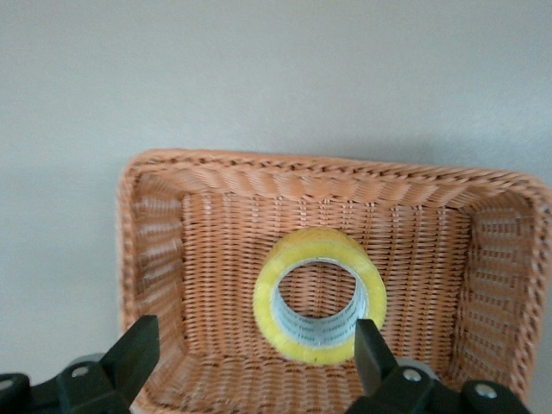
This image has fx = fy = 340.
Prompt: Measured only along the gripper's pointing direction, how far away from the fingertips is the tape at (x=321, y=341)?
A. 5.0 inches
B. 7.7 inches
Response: A

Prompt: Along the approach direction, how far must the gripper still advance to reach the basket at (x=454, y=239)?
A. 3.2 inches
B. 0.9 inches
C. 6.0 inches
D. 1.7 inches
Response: C

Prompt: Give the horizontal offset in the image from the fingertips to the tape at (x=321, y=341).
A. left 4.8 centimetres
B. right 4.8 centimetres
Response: B

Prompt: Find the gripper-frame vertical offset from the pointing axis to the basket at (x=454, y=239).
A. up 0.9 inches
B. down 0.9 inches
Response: A

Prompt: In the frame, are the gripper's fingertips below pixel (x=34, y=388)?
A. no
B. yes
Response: A

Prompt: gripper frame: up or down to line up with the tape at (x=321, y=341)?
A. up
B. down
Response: B

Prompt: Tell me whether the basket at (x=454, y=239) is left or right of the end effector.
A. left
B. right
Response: B

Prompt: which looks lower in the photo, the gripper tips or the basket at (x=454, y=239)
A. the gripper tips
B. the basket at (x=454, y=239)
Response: A

